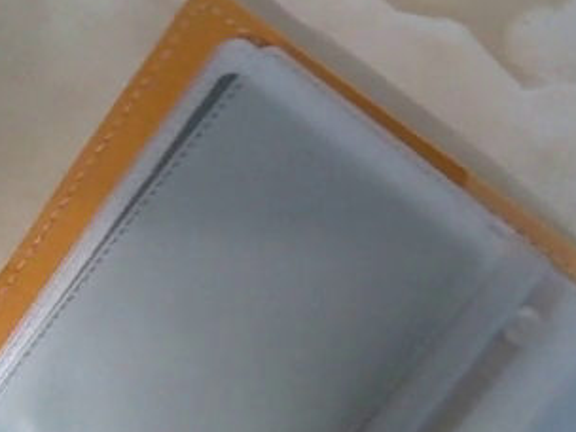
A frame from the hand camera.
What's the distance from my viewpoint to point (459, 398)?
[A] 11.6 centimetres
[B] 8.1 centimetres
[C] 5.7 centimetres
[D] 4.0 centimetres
[A]

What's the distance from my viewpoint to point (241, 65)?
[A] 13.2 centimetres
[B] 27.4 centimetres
[A]

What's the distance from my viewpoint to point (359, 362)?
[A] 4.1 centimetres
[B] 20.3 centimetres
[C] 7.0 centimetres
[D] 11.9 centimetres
[D]

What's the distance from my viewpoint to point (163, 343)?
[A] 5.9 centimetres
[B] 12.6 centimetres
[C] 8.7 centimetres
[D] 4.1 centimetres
[B]

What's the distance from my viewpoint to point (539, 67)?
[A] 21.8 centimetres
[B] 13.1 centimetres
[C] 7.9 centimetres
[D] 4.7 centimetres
[B]

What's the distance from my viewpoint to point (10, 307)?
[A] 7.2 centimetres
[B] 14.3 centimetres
[B]

